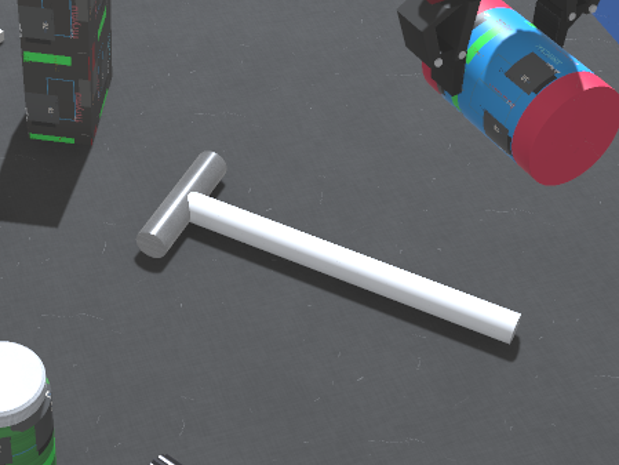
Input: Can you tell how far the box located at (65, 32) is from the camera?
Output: 112.2cm
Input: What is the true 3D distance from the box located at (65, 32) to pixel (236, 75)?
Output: 21.3cm
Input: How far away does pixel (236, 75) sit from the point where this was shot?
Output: 129.2cm
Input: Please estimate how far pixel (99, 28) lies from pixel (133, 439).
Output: 37.1cm
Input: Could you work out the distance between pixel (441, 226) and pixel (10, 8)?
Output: 47.5cm
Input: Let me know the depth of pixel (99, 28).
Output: 117.4cm
